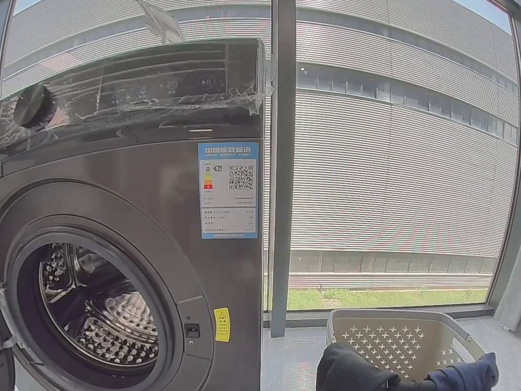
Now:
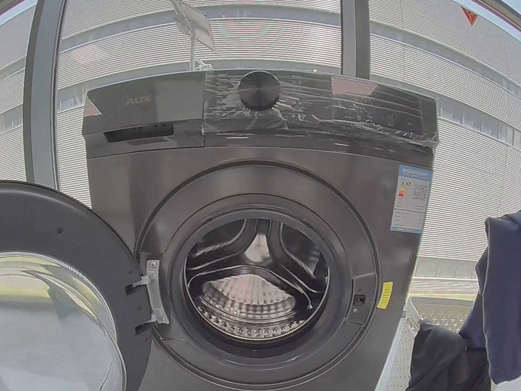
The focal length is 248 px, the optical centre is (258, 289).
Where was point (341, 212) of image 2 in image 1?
[136, 224]
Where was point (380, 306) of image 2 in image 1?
[219, 338]
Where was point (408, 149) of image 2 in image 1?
[207, 120]
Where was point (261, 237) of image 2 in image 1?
hidden
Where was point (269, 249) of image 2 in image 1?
hidden
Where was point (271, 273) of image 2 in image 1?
hidden
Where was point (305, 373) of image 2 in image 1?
out of view
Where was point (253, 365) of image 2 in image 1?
out of view
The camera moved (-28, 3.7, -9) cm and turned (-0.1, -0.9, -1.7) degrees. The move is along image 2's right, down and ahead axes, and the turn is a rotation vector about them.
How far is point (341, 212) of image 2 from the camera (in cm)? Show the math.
Same point in image 1: (136, 224)
Lens distortion: too large to triangulate
Estimated depth ≈ 37.9 cm
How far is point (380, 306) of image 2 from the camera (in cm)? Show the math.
Same point in image 1: (219, 338)
Lens distortion: too large to triangulate
Estimated depth ≈ 44.0 cm
